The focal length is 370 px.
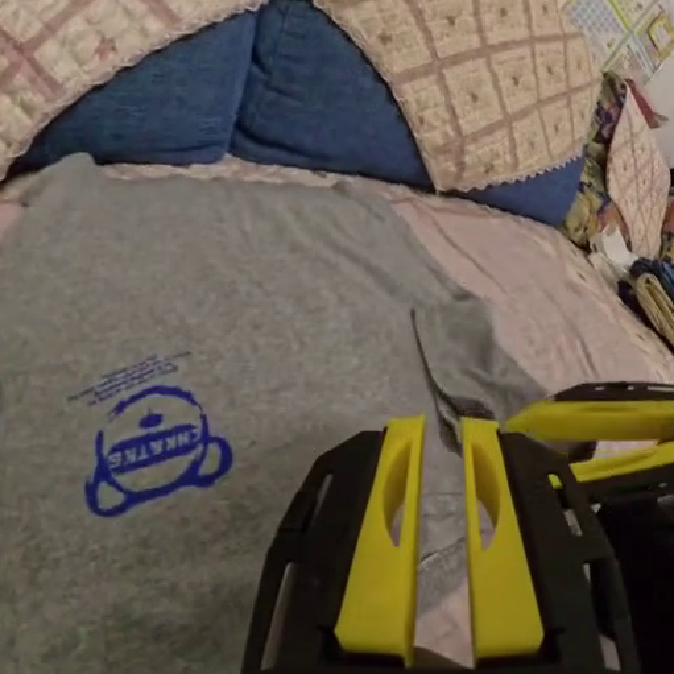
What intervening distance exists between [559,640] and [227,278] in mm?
380

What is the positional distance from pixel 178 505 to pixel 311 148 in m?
0.621

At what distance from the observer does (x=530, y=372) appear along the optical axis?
16.85 inches

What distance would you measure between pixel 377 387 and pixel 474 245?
459mm

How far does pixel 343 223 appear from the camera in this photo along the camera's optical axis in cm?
53.1

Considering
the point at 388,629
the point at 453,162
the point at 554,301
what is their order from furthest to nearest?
the point at 453,162, the point at 554,301, the point at 388,629

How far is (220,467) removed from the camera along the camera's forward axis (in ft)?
0.768

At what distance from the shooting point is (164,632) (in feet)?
0.494

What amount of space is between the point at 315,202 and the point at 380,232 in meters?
0.105

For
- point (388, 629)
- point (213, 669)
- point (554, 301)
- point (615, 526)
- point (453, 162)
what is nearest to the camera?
point (388, 629)

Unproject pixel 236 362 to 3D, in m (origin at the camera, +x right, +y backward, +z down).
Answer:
(-0.081, -0.302, 0.018)

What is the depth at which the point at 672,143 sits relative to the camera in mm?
1642

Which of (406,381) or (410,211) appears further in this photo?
(410,211)

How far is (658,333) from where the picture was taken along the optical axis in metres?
0.862

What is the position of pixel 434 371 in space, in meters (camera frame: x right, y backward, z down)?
(0.096, -0.358, 0.033)

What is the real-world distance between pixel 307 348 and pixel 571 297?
24.83 inches

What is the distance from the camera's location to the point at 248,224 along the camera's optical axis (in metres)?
0.455

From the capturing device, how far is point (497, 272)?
0.623 meters

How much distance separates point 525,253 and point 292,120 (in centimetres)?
55.9

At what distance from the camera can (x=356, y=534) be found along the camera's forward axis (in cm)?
7.5

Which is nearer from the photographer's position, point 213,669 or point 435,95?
point 213,669

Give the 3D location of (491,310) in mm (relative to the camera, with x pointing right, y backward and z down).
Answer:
(221, -513, -45)

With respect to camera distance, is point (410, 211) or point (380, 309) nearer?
point (380, 309)
